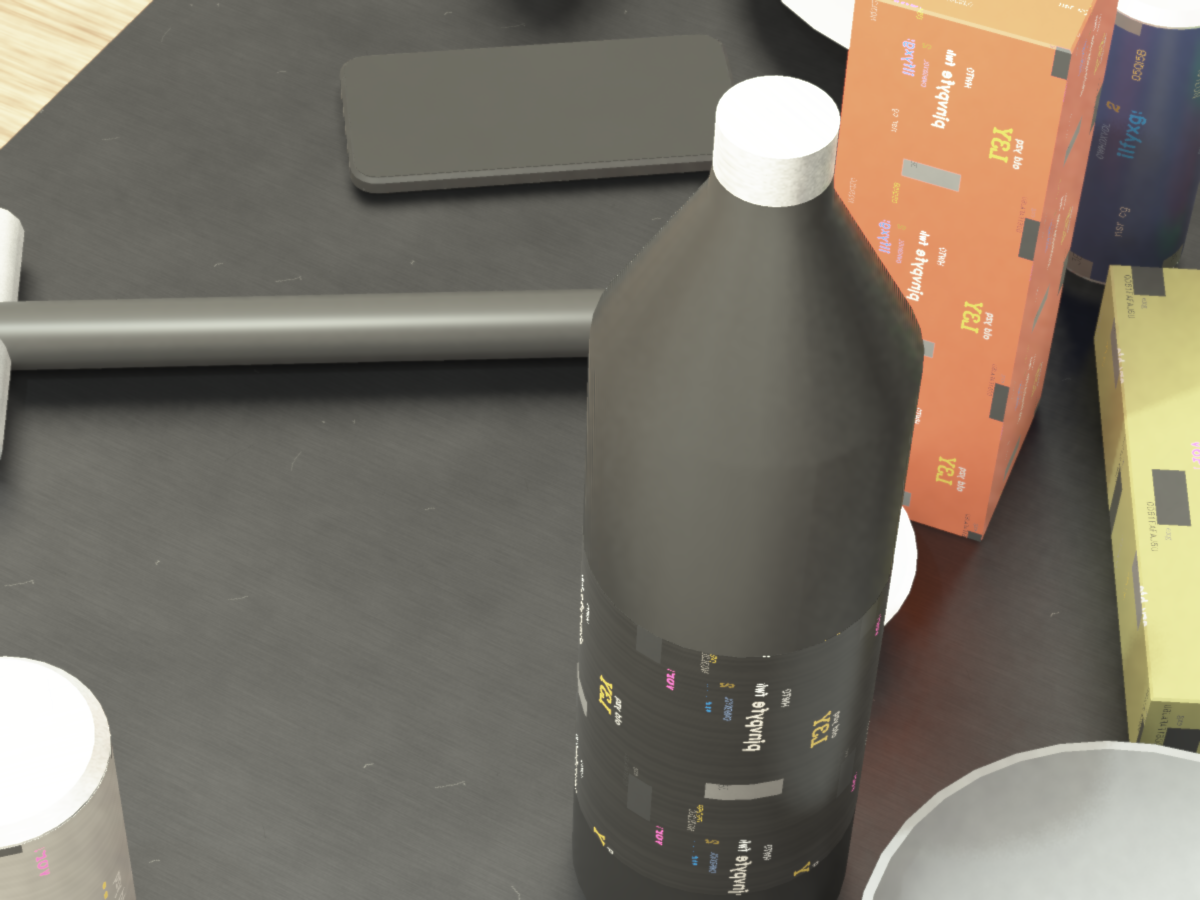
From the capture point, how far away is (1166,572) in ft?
3.25

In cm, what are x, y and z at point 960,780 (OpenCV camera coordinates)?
(11.0, 10.1, 92.1)

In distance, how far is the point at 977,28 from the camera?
89.2 cm

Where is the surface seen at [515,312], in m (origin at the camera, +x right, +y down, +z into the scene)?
(-0.031, -0.050, 1.086)

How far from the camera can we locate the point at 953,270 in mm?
964

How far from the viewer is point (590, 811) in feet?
2.99

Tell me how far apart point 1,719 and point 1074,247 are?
1.563 ft

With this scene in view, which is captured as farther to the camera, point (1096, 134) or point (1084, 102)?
point (1096, 134)

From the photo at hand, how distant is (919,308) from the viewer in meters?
0.98

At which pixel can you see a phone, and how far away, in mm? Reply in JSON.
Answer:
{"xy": [533, 112], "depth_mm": 1183}

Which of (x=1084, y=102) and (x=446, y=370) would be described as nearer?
(x=1084, y=102)

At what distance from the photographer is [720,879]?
2.937ft

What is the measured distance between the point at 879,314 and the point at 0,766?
0.27 meters

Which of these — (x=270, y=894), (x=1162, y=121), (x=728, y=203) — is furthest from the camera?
(x=1162, y=121)

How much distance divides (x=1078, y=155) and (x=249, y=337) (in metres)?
0.30

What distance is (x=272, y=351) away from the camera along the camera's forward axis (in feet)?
3.55

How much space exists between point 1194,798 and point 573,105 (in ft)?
1.32

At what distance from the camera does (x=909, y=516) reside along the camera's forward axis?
105.5 cm
